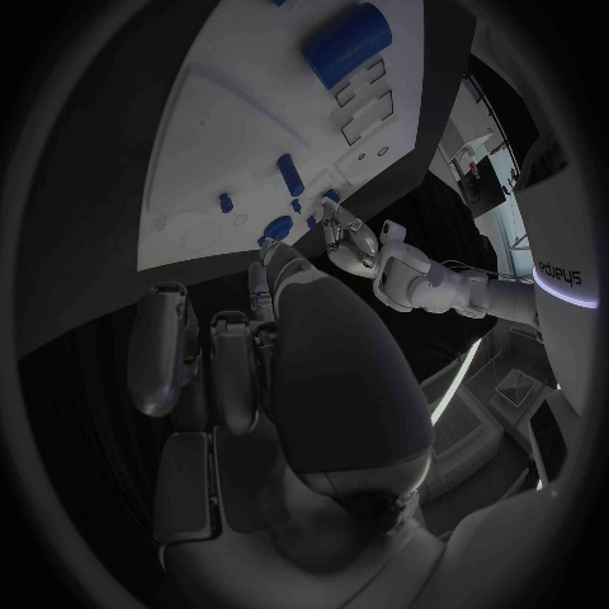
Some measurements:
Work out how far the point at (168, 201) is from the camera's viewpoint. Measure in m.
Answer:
0.115
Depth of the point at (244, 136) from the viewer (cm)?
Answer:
11.1
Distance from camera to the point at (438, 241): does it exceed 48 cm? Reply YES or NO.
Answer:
YES
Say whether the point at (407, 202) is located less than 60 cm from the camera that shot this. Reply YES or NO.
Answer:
NO
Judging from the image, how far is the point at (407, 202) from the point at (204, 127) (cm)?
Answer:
137.3
